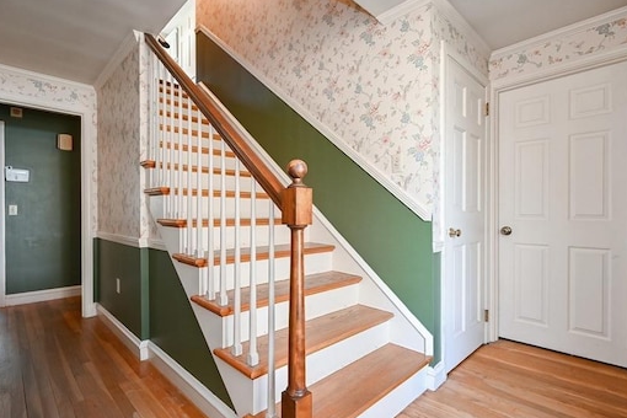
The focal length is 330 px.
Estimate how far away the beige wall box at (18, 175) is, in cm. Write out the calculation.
Endpoints: (5, 173), (29, 176)
Physical span ≈ 26.1 cm
Apparent span = √((29 − 5)² + (176 − 173)²) = 24 px
Depth = focal length × physical span / apparent span = 330 × 26.1 / 24 = 358.9 cm
